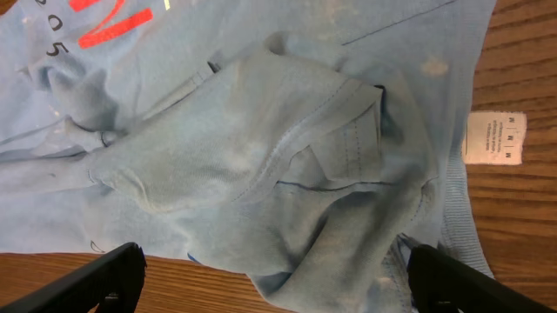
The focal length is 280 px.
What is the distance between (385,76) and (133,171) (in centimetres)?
16.7

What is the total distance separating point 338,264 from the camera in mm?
163

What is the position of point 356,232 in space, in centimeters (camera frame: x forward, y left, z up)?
(15.9, -4.5, -4.4)

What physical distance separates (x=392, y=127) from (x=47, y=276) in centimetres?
32.8

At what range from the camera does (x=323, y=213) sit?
0.548ft

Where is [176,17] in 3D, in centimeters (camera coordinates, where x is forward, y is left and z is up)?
(18.0, 6.4, 8.8)

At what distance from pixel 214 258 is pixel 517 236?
173 millimetres

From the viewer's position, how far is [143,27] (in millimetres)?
188

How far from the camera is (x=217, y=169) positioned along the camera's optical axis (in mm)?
175

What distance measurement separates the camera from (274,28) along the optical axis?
16.2 cm

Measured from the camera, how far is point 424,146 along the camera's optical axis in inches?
5.64

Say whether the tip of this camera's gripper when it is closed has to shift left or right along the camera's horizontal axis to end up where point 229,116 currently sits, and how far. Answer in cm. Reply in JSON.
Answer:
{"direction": "left", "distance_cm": 2.8}

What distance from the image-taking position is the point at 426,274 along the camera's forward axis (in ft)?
0.277

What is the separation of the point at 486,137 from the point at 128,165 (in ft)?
0.690

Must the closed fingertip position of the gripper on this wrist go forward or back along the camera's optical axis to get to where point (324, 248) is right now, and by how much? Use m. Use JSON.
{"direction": "forward", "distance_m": 0.071}

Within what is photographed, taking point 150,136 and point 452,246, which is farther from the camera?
point 150,136

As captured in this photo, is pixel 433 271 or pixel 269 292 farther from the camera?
pixel 269 292

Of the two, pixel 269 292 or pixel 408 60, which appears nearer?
pixel 408 60

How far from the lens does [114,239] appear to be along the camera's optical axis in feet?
0.725

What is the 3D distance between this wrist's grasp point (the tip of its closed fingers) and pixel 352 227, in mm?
79

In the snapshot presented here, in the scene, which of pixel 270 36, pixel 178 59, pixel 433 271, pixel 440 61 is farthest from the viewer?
pixel 178 59

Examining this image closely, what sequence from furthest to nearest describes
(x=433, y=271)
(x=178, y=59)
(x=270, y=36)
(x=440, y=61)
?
1. (x=178, y=59)
2. (x=270, y=36)
3. (x=440, y=61)
4. (x=433, y=271)

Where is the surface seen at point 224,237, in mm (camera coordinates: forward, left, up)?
(187, 34, -55)

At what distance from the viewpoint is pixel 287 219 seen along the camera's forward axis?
0.568 feet

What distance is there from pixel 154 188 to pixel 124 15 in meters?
0.120

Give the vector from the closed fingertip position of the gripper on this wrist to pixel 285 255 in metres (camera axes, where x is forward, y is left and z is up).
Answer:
(0.080, -0.006, -0.027)

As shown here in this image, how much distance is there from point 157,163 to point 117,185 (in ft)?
0.123
